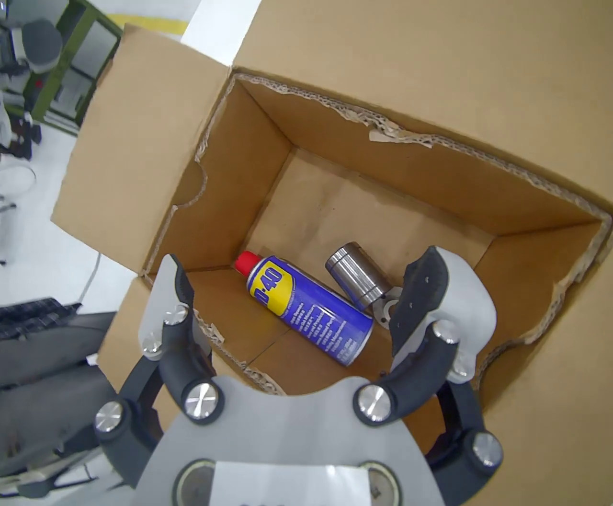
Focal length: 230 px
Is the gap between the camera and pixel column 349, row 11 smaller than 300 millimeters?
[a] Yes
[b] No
a
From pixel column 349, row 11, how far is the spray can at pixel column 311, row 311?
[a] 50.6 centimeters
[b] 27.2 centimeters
b
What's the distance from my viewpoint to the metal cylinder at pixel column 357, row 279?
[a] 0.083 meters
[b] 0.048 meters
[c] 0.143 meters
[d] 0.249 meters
d
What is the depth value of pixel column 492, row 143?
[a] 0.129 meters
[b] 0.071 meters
a
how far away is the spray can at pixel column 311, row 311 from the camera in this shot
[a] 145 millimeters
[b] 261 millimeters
b
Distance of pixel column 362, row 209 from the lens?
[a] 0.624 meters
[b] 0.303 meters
b
